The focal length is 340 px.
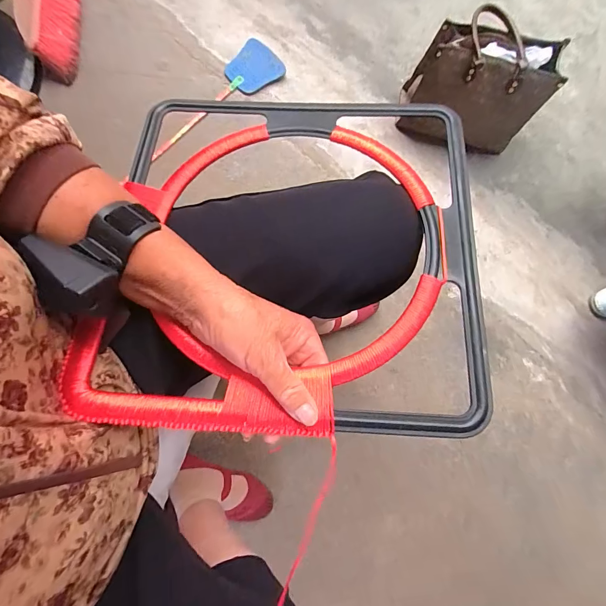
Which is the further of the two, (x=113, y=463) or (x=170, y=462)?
(x=170, y=462)

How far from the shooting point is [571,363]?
2.882 ft

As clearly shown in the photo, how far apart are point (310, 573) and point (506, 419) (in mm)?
568

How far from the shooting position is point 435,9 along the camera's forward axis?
1032 mm

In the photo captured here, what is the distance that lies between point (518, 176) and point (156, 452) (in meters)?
1.080

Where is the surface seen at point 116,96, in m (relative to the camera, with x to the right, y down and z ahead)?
(-0.526, -0.581, 0.961)

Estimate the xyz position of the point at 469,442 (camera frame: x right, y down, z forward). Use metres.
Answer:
(0.398, 0.336, 0.817)

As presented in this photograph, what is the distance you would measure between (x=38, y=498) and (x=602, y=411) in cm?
114.5

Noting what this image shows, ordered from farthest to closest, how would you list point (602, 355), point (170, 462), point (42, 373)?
point (602, 355), point (170, 462), point (42, 373)

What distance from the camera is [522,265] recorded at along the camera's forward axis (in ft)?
2.986

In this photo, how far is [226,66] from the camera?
2.963 feet

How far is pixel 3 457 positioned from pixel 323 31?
1.228 meters

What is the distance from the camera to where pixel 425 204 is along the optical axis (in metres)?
0.317

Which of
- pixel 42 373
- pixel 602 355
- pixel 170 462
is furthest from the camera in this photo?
pixel 602 355

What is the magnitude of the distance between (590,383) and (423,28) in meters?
1.124

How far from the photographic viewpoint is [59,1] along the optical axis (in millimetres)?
870

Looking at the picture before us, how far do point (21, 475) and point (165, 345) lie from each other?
0.511ft

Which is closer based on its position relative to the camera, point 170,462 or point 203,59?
point 170,462

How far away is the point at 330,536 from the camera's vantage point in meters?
0.768

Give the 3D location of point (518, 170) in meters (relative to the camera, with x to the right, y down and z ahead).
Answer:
(0.597, -0.366, 0.944)

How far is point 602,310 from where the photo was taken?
828 mm

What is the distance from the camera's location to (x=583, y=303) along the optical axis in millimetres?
895

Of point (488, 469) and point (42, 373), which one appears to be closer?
point (42, 373)
